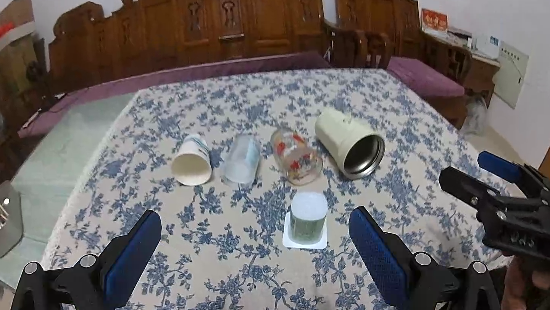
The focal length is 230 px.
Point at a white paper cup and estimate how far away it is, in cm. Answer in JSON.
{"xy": [192, 164], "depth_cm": 39.3}
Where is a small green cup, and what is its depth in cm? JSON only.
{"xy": [308, 219], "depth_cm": 26.9}
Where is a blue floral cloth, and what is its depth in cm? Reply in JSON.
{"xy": [241, 290], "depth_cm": 25.5}
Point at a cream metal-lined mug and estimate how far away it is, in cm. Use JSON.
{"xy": [350, 143], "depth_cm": 35.4}
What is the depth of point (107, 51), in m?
1.338
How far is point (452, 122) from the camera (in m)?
1.046
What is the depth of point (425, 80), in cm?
97.0
